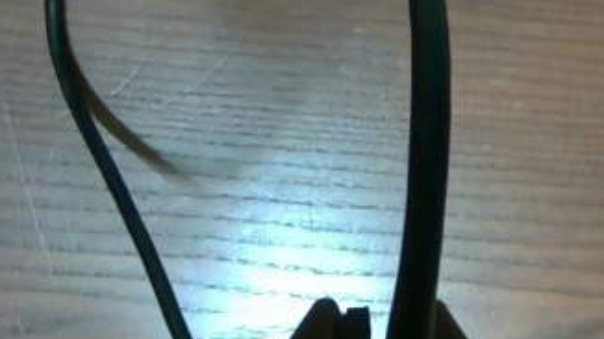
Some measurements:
> How far away from the viewer does the surface at [541, 208] sit?
[1] 20.5cm
[2] 12.1cm
1
> Is the gap between the camera and the surface at [501, 251] smaller than 35cm?
[1] Yes
[2] No
1
> Please compare the surface at [278, 332] and the surface at [115, 49] and say which is nearer to the camera.
[1] the surface at [278, 332]
[2] the surface at [115, 49]
2
> In this picture, how far from the camera is the surface at [284, 189]?
[1] 19.7cm
[2] 10.0cm
[3] 14.1cm
[4] 27.7cm
1
> What depth would a depth sensor at the camera report for the surface at [462, 204]?
[1] 31.5cm
[2] 8.4cm
[3] 13.0cm
[4] 20.3cm
4
> Give an estimate of the distance between the surface at [278, 332] and the surface at [462, 204].
[1] 7.7cm
[2] 11.0cm
[3] 5.4cm
[4] 15.5cm
1
> Would you say the surface at [43, 215] sits under 9cm away from the camera?
[1] No
[2] Yes
1
